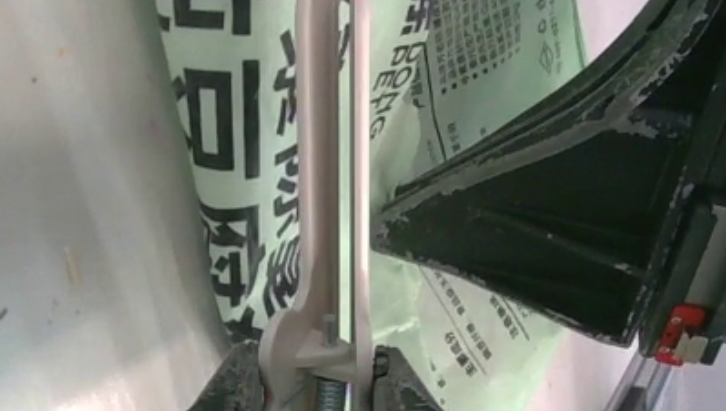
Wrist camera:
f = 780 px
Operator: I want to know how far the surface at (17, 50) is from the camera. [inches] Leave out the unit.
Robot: 5.8
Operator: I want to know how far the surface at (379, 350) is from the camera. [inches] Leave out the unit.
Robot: 5.5
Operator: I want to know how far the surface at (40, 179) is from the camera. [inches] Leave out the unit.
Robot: 5.9
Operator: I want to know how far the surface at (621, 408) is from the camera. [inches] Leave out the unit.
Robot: 22.0
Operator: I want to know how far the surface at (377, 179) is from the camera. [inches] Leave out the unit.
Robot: 9.2
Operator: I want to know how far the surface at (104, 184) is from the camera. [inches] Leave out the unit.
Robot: 6.5
